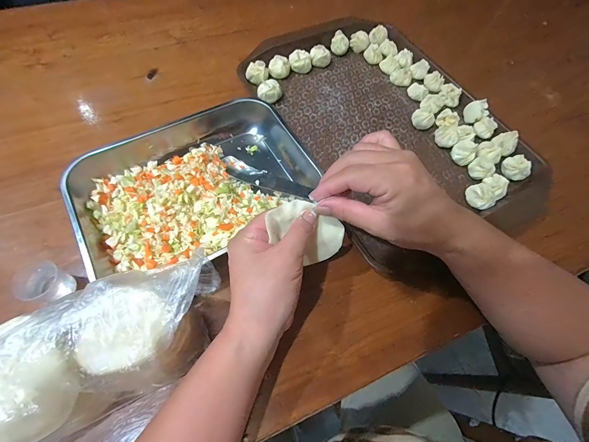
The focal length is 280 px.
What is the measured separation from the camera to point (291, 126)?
1.329 ft

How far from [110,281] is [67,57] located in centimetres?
46.5

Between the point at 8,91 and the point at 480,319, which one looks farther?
the point at 8,91

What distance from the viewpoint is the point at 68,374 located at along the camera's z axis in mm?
191

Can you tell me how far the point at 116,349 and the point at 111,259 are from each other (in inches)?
5.26

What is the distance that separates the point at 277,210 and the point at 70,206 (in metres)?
0.222

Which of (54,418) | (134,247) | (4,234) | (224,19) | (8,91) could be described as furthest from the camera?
(224,19)

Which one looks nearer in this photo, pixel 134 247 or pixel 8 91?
pixel 134 247

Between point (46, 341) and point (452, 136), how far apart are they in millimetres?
466

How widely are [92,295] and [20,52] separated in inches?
20.40

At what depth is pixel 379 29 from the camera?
1.598 feet

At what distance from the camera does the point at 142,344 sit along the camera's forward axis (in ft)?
0.627

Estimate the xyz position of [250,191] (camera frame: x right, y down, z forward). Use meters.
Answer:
(-0.053, -0.036, 0.348)

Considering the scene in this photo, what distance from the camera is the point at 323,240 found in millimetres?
269

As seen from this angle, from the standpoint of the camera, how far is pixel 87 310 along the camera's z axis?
0.639 feet

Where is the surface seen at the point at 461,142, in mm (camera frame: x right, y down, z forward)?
(224, -105, 381)

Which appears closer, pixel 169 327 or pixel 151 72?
pixel 169 327

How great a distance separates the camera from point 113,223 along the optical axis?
12.15 inches

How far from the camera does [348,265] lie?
1.045 ft

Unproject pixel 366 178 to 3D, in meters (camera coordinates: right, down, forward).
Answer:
(0.056, -0.032, 0.219)

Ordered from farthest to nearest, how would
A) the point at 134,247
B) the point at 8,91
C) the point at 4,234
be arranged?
1. the point at 8,91
2. the point at 4,234
3. the point at 134,247

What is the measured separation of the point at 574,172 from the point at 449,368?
79.8cm

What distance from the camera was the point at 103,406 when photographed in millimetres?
226
